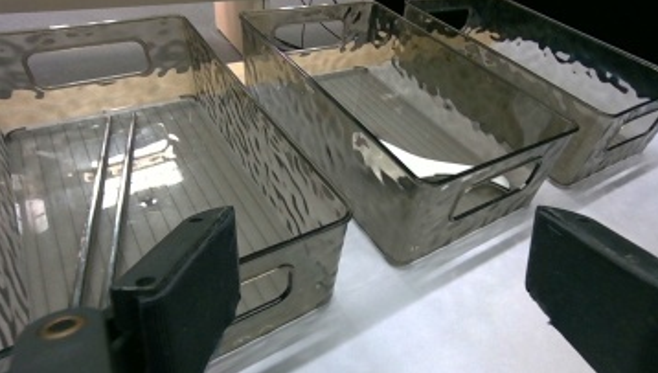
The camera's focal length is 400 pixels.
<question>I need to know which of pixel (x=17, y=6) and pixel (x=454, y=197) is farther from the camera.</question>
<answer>pixel (x=17, y=6)</answer>
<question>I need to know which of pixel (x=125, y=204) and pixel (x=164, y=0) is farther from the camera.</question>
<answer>pixel (x=164, y=0)</answer>
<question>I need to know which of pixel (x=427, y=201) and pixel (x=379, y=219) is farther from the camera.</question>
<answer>pixel (x=379, y=219)</answer>
